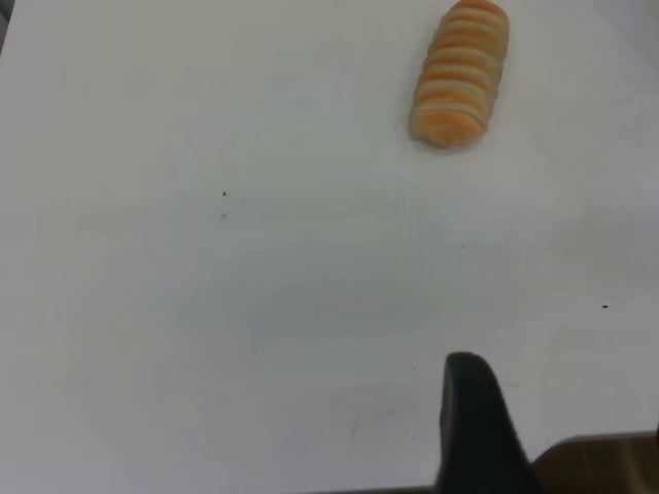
Between pixel (262, 63) and pixel (34, 272), the greater distance from the camera belongs to pixel (262, 63).
Between pixel (253, 410) and pixel (109, 99), the greater distance from the camera belongs to pixel (109, 99).
Between pixel (470, 82) and pixel (267, 385), the greater distance from the camera belongs to pixel (470, 82).
From the viewpoint of this photo, pixel (231, 285) is 47.0 cm away.
